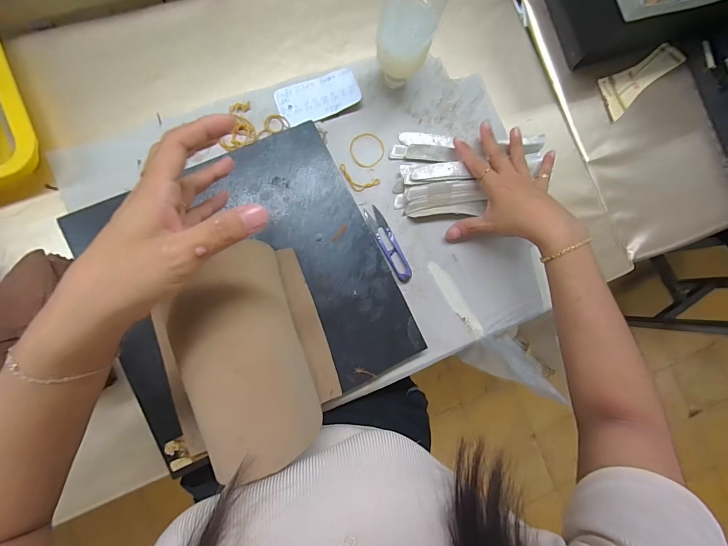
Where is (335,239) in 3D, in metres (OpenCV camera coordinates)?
(-0.033, -0.039, 0.417)

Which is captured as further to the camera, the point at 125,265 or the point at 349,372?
the point at 349,372

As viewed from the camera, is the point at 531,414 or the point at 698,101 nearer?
the point at 698,101

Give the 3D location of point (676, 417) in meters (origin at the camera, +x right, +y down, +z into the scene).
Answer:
(1.191, 0.551, 1.357)

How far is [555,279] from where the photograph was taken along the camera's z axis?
0.367 meters

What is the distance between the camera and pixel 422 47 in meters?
0.384

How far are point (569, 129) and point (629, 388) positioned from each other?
0.348 meters

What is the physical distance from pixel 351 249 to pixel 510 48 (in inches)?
14.67

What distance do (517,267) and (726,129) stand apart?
0.391 m

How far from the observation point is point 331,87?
445 mm

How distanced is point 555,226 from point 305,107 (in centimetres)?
32.2

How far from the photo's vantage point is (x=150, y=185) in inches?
8.03

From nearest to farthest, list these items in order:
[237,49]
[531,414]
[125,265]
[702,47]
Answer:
[125,265] → [237,49] → [702,47] → [531,414]

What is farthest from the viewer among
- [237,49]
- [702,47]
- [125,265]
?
[702,47]

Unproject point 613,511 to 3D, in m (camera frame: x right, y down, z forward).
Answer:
(0.154, 0.147, 0.220)

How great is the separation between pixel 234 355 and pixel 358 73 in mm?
383

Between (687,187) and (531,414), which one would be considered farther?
(531,414)

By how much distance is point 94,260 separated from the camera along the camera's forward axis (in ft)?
0.618

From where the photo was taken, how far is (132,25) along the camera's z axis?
43.3cm

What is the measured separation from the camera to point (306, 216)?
41.4 cm

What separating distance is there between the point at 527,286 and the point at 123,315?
0.429 meters

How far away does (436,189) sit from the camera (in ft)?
1.438

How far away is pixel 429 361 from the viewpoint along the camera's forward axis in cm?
43.9
